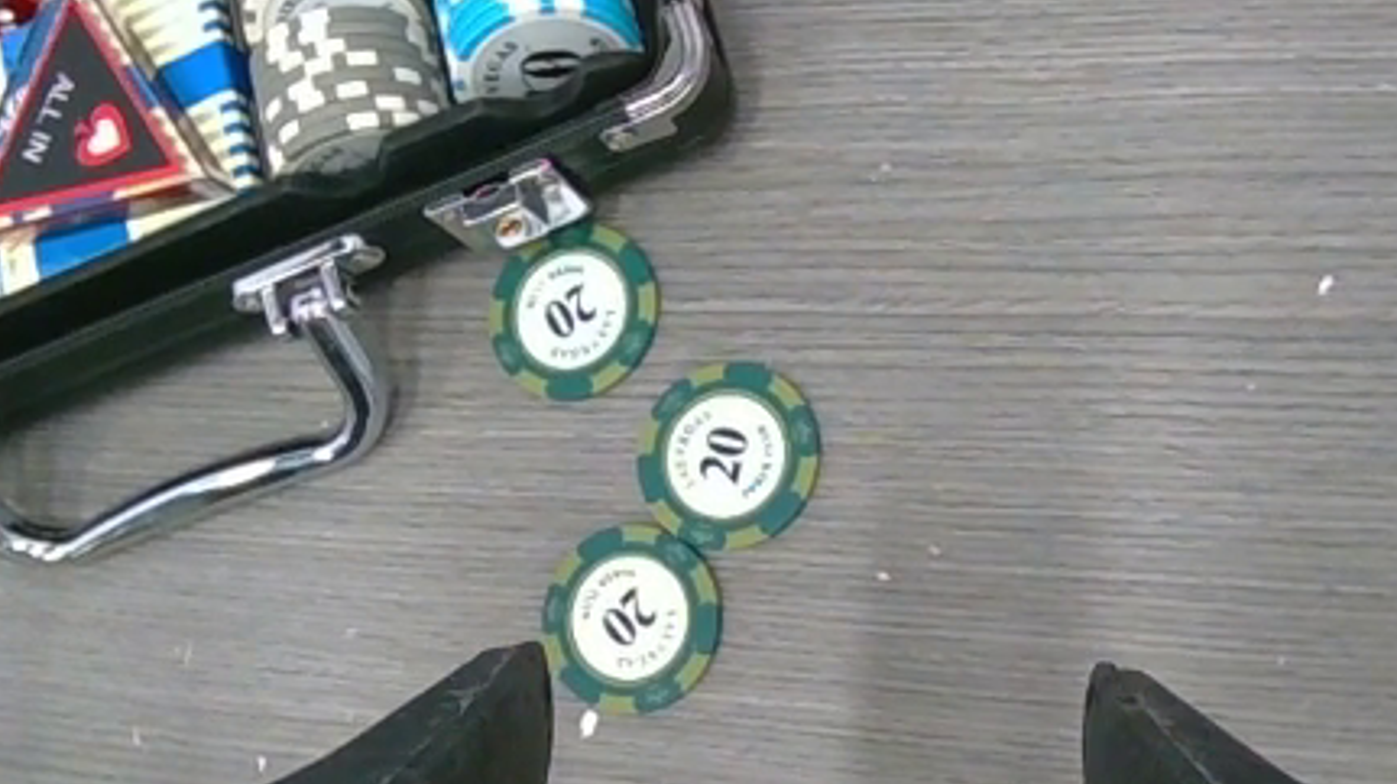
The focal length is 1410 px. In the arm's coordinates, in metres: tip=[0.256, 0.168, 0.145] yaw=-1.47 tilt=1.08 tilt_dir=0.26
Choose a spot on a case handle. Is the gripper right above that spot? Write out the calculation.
Case handle: at (296, 293)
Spot straight below the gripper: (1008, 738)
Offset right in the image ≈ -0.141 m
Offset up in the image ≈ 0.092 m
Image right, in the arm's axes = (cos(yaw), sin(yaw)) = (cos(-1.47), sin(-1.47)) = (0.101, -0.995)
Image up, in the arm's axes = (-sin(yaw), cos(yaw)) = (0.995, 0.101)
Move = offset right × image right + offset up × image up = -0.141 × (0.101, -0.995) + 0.092 × (0.995, 0.101) = (0.077, 0.150) m
Target = tip + move = (0.256, 0.168) + (0.077, 0.150) = (0.333, 0.318) m
Distance to move = √(0.077² + 0.150²) = 0.169 m
Lined up (within 0.02 m)? 0.169 ≥ 0.02, so no
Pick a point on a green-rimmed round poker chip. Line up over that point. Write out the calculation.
Green-rimmed round poker chip: at (630, 613)
Spot straight below the gripper: (1008, 738)
Offset right in the image ≈ -0.079 m
Offset up in the image ≈ 0.027 m
Image right, in the arm's axes = (cos(yaw), sin(yaw)) = (cos(-1.47), sin(-1.47)) = (0.101, -0.995)
Image up, in the arm's axes = (-sin(yaw), cos(yaw)) = (0.995, 0.101)
Move = offset right × image right + offset up × image up = -0.079 × (0.101, -0.995) + 0.027 × (0.995, 0.101) = (0.019, 0.081) m
Target = tip + move = (0.256, 0.168) + (0.019, 0.081) = (0.275, 0.249) m
Distance to move = √(0.019² + 0.081²) = 0.083 m
Lined up before moving (within 0.02 m)? 0.083 ≥ 0.02, so no
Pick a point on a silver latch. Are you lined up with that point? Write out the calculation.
Silver latch: at (507, 212)
Spot straight below the gripper: (1008, 738)
Offset right in the image ≈ -0.095 m
Offset up in the image ≈ 0.106 m
Image right, in the arm's axes = (cos(yaw), sin(yaw)) = (cos(-1.47), sin(-1.47)) = (0.101, -0.995)
Image up, in the arm's axes = (-sin(yaw), cos(yaw)) = (0.995, 0.101)
Move = offset right × image right + offset up × image up = -0.095 × (0.101, -0.995) + 0.106 × (0.995, 0.101) = (0.096, 0.105) m
Target = tip + move = (0.256, 0.168) + (0.096, 0.105) = (0.352, 0.273) m
Distance to move = √(0.096² + 0.105²) = 0.142 m
Lined up (within 0.02 m)? 0.142 ≥ 0.02, so no
